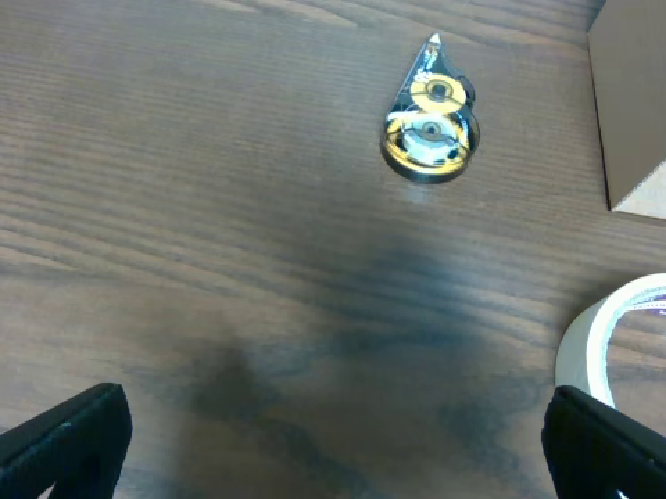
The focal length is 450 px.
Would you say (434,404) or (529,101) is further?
(529,101)

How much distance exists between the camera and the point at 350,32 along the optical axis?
265 mm

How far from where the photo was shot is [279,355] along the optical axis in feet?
0.579

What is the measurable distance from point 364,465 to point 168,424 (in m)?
0.072

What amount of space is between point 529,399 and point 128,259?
173 millimetres

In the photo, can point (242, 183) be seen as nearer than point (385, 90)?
Yes

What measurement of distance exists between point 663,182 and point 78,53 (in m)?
0.296

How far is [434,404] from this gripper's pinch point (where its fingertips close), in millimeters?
88

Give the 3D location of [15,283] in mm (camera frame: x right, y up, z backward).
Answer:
(-132, -14, -186)

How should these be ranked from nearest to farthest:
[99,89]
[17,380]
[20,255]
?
[17,380] → [20,255] → [99,89]

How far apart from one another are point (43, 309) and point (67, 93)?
121mm

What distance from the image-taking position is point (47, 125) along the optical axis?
225 millimetres

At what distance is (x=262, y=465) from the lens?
0.159m

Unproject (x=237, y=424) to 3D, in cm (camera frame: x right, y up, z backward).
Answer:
(-3.5, -6.4, -16.5)

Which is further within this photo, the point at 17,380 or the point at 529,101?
the point at 529,101

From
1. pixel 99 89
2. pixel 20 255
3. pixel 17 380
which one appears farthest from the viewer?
pixel 99 89

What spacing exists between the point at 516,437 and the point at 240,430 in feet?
0.334

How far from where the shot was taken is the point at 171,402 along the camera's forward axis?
0.548ft

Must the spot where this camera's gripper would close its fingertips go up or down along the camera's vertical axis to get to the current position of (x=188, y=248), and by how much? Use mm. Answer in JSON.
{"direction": "up", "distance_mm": 34}

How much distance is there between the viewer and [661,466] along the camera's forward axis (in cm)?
6.3

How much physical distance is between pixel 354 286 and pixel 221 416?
7.3 centimetres

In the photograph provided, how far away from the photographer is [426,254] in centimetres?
19.9

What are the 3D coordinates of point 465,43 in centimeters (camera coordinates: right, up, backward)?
(7.8, 12.1, -26.4)

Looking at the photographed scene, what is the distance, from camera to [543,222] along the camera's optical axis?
0.686 feet

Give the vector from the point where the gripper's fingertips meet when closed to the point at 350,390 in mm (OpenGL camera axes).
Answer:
(7, -20, -76)

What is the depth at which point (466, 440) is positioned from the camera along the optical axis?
16.5cm

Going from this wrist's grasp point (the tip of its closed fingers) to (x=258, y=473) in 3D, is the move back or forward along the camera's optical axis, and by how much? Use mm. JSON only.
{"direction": "forward", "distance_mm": 62}
